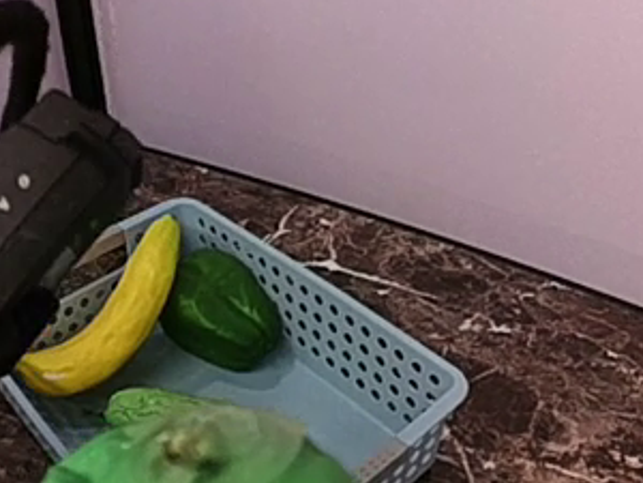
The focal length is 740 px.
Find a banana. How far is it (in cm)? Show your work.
Location: (73, 368)
Endpoints: (41, 394), (178, 253)
Span in pixels = sqrt((178 - 41)**2 + (394 - 253)**2) = 197 px
Actual span ~ 13.8 cm
Depth = focal length * actual span / span in pixels = 740 * 13.8 / 197 = 51.8 cm
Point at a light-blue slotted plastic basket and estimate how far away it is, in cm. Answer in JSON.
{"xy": [374, 396], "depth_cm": 50.1}
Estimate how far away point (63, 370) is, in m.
0.490
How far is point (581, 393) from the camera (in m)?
0.528
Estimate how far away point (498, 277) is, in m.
0.631
